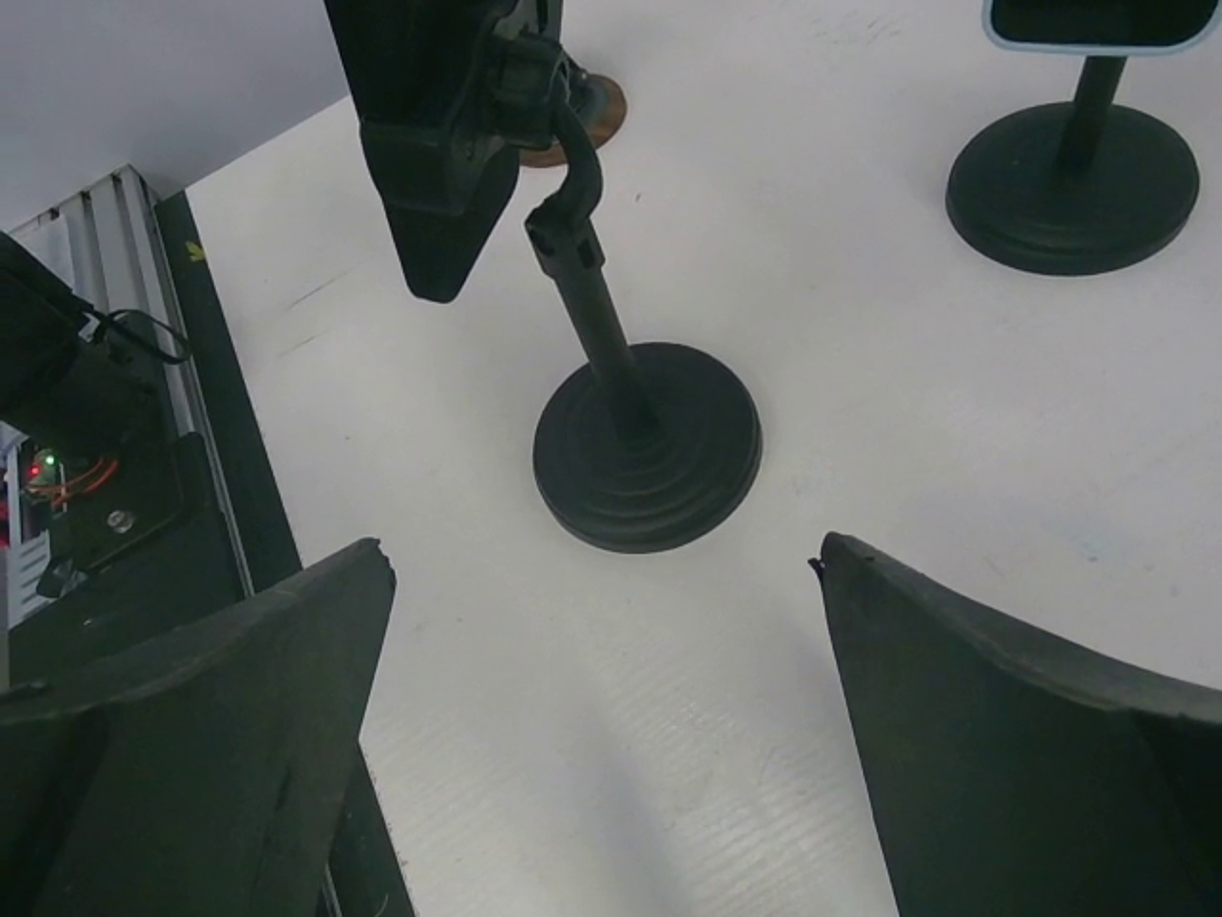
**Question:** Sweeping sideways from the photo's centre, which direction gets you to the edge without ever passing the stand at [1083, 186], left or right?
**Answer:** left

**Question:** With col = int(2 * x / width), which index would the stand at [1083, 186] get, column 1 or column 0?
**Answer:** column 1

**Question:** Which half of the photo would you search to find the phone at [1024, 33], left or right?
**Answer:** right

